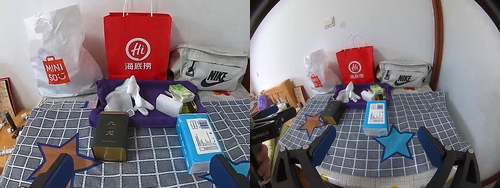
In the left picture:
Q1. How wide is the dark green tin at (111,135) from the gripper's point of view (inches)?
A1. 3 inches

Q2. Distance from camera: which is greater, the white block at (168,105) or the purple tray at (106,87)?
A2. the purple tray

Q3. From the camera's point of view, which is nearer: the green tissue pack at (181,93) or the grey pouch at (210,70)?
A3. the green tissue pack

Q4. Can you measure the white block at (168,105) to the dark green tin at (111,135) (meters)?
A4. 0.21 meters

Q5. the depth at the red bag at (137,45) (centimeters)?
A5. 56 centimeters

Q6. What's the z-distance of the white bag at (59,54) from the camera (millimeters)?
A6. 454 millimeters

